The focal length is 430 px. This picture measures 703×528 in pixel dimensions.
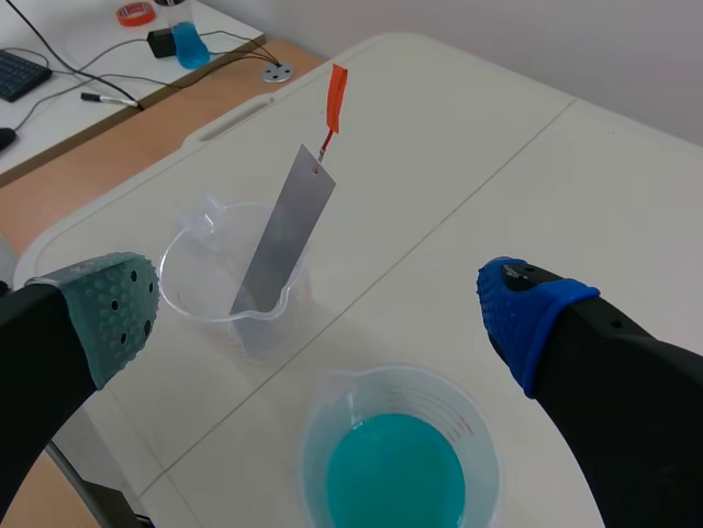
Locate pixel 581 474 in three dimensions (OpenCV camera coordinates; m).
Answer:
(0.144, 0.137, 0.274)

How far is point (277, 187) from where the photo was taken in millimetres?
426

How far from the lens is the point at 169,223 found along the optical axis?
0.405m

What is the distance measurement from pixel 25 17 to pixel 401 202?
1.307m

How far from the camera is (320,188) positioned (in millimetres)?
247

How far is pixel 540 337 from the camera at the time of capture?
0.299 feet

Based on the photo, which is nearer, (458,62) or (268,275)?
(268,275)

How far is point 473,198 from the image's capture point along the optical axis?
0.410m

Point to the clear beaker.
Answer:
[189, 278]

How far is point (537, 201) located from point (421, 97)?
191mm

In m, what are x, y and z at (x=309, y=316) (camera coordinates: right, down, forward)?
(-0.039, 0.044, 0.346)

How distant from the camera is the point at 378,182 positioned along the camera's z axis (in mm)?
428

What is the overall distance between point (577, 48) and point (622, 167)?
252mm

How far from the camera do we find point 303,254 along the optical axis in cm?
26.1

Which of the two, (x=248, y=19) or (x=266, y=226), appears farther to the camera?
(x=248, y=19)

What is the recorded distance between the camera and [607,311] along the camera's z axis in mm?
83

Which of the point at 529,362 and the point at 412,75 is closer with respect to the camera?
the point at 529,362

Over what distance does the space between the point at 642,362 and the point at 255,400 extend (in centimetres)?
28.2
